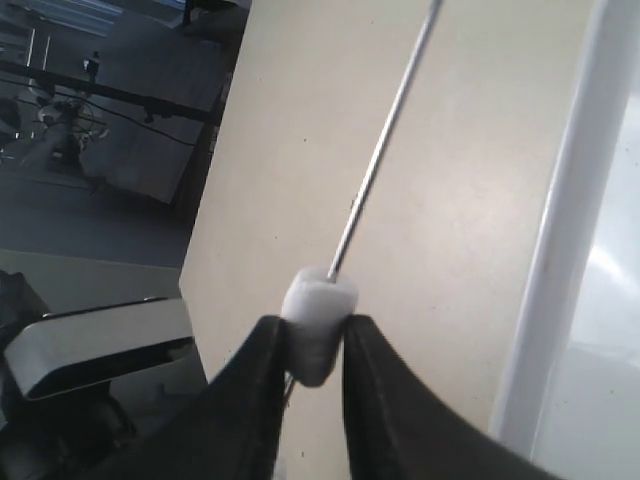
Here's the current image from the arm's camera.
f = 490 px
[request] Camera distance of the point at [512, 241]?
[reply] 23.6 cm
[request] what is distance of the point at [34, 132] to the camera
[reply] 308.0 cm
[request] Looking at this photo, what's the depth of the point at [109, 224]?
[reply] 194.7 cm
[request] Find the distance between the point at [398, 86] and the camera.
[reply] 35.8 cm
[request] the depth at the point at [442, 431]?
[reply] 7.1 cm
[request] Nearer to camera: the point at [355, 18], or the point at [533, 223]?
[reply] the point at [533, 223]
